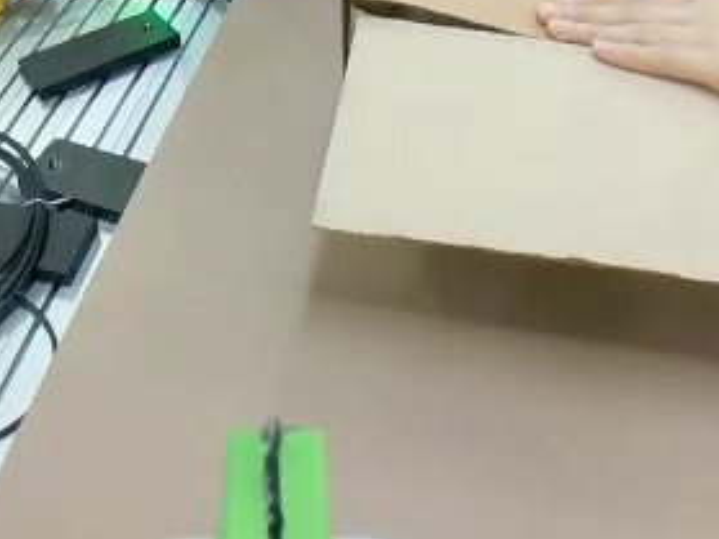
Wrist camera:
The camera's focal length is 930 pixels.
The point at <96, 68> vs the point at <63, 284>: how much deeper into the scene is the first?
Approx. 6.5 inches.
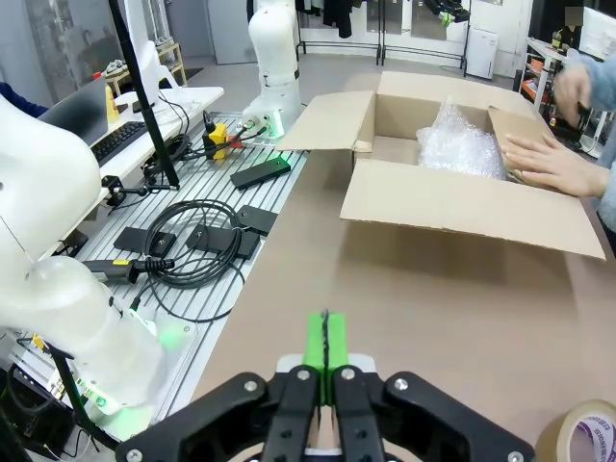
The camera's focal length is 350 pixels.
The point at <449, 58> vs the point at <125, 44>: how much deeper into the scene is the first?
Approx. 126.3 inches.
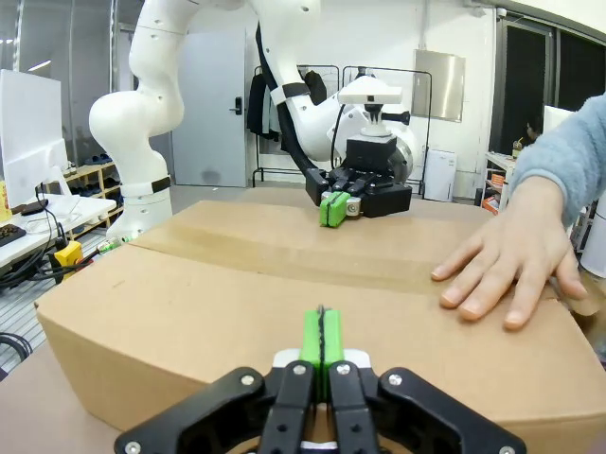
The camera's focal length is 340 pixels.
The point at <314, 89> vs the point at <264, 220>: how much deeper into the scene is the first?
Approx. 126.1 inches.
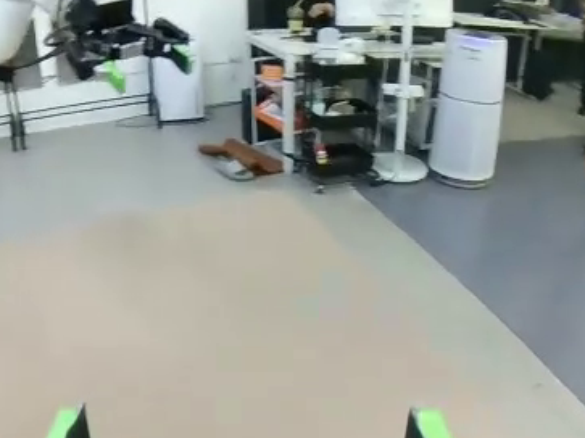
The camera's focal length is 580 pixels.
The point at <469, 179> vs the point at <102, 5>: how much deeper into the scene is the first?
Approx. 108.1 inches.
